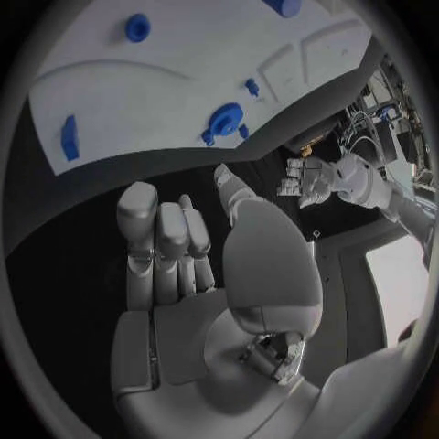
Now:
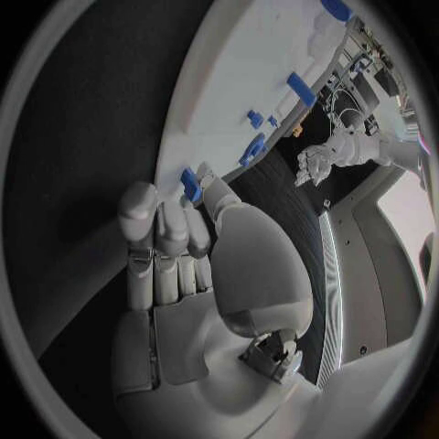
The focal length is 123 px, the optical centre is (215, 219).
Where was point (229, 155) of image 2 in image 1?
[165, 114]
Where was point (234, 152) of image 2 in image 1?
[178, 112]
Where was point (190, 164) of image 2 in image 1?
[76, 111]
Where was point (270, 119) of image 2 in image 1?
[246, 82]
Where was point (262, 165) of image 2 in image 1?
[260, 169]
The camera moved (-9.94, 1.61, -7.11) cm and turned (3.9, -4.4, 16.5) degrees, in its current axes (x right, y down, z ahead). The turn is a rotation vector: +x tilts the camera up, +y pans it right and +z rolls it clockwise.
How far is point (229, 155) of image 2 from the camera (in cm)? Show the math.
Same point in image 1: (165, 114)
Lens distortion: too large to triangulate
Estimated depth ~ 20.3 cm
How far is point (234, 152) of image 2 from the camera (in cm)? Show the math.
Same point in image 1: (178, 112)
Lens distortion: too large to triangulate
Estimated depth ~ 21.1 cm
